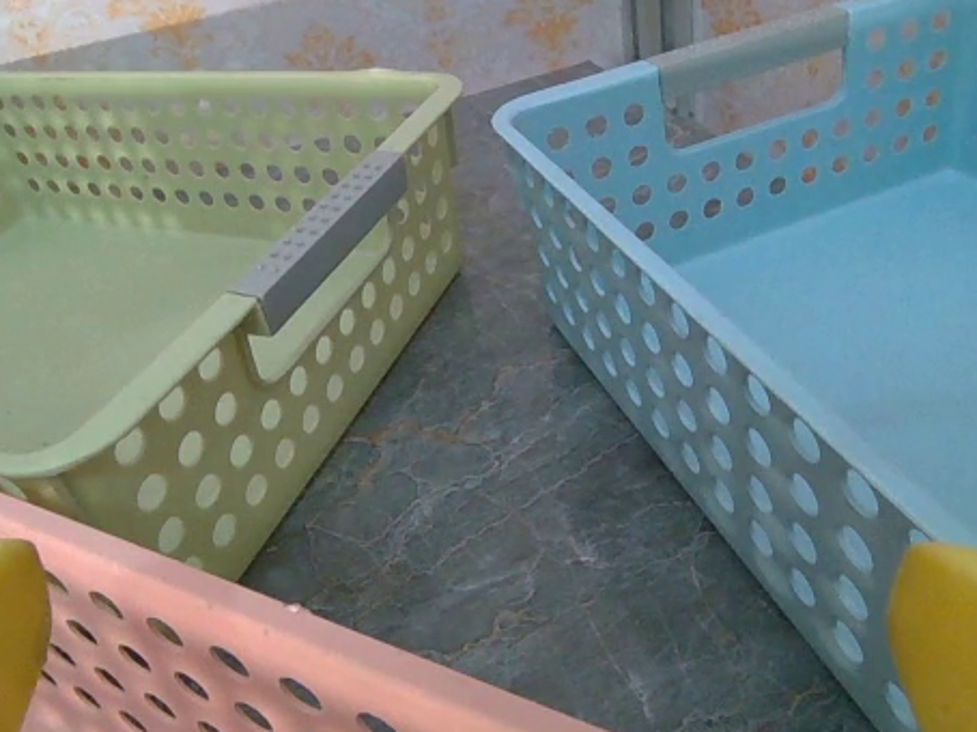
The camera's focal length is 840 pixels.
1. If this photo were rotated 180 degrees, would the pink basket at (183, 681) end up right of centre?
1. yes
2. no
1. yes
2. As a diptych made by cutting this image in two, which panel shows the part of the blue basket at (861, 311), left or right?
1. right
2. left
1. right
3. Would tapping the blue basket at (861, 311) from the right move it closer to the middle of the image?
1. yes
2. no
1. yes
